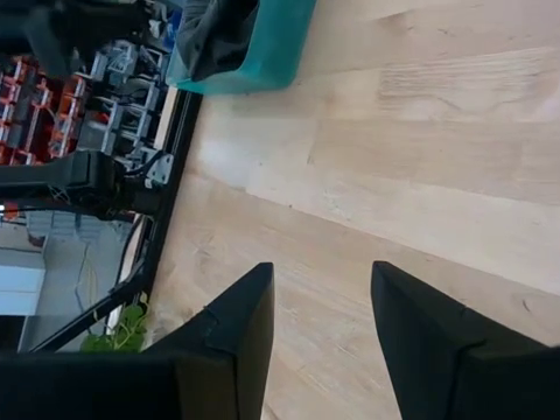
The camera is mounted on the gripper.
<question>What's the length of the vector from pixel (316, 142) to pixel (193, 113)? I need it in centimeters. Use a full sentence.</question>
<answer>distance from pixel (316, 142) to pixel (193, 113) is roughly 32.5 centimeters</answer>
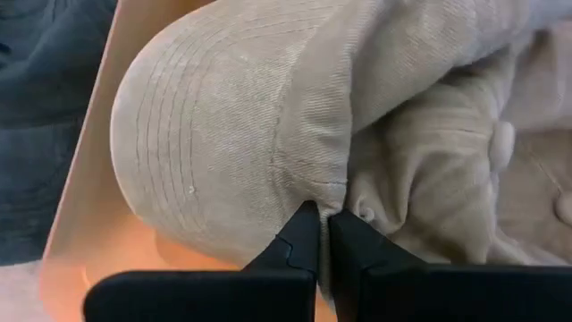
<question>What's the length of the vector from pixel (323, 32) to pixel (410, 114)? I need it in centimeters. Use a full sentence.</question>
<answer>distance from pixel (323, 32) to pixel (410, 114) is roughly 4.6 centimeters</answer>
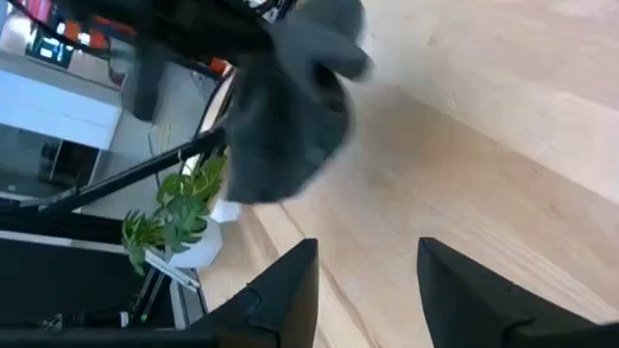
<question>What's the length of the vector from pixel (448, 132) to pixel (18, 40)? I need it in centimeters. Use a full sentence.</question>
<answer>distance from pixel (448, 132) to pixel (18, 40) is roughly 561.5 centimeters</answer>
